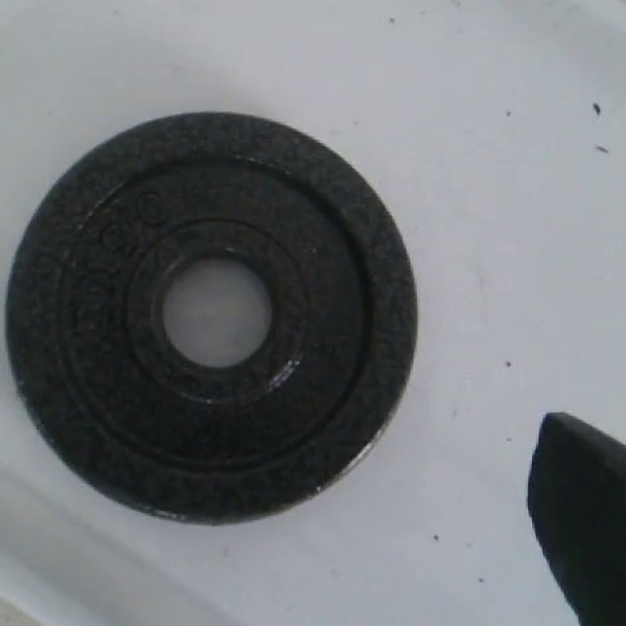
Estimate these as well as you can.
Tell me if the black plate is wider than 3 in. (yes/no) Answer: Yes
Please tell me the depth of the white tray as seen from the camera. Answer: 6.6 in
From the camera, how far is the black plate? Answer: 6.0 in
